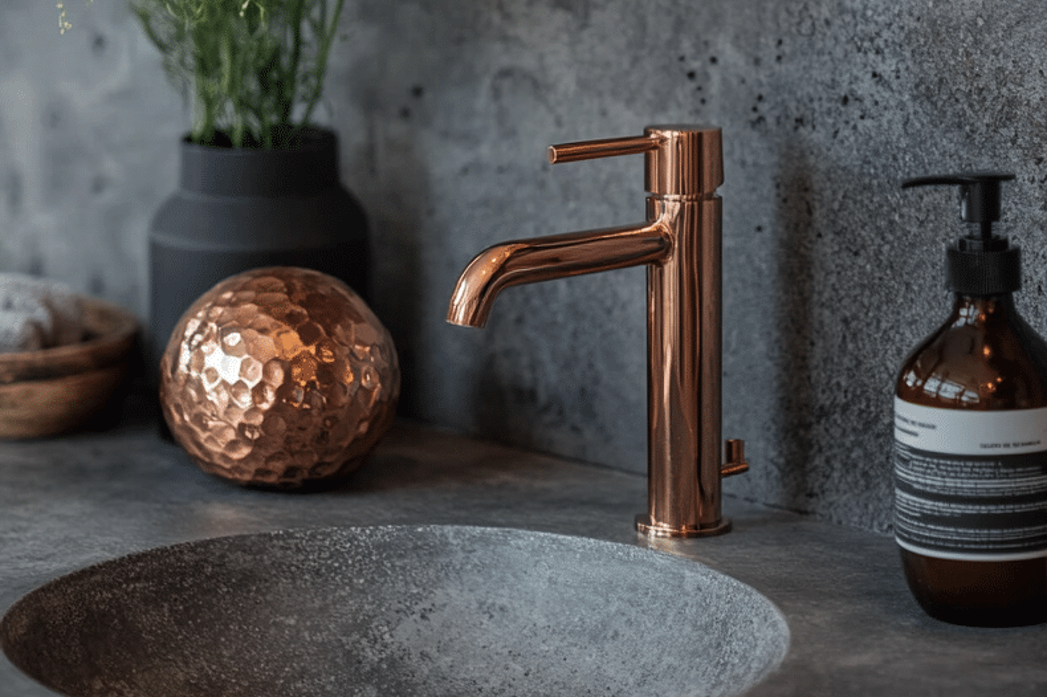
### Verify: the amber glass soap dispenser has smaller depth from the camera than the hammered copper sphere. True or false?
true

### Of the two, the dark ceramic vase and the black pump nozzle @ (x=980, y=240), which is closest to the camera?
The black pump nozzle, by the look of it.

### What is the depth value of the surface at (x=675, y=452) in m?
1.47 m or so.

### What distance separates the surface at (x=622, y=325) from the camera in m?
About 1.60 m.

### Which is closer to where the photo was taken from, the surface at (x=301, y=217) or the surface at (x=37, y=72)?
Pretty sure it's the surface at (x=301, y=217).

### What's the as-the-crow-flies distance from the dark ceramic vase @ (x=252, y=224) to the black pump nozzle @ (x=980, y=240) in m?
Around 0.47 m, point to point.

### How long would a straight line from the amber glass soap dispenser @ (x=984, y=437) to the hammered copper sphere @ (x=280, y=379) be in m?
Around 0.40 m.

### Not the pixel distance, the real one: how far is the surface at (x=622, y=325) from the surface at (x=301, y=217) in m?
That's roughly 0.19 m.

